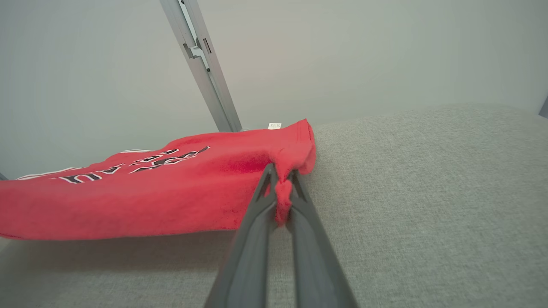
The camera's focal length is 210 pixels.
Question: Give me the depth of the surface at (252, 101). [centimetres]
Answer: Approximately 61.3 centimetres.

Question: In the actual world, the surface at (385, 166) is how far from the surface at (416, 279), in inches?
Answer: Close to 4.5 inches.

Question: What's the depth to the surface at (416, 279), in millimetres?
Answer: Looks like 136 millimetres.

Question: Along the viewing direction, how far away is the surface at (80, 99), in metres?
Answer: 0.611 metres.

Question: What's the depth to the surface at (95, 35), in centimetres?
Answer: Roughly 51.2 centimetres from the viewpoint.

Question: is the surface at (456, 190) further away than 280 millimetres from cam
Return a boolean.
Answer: False

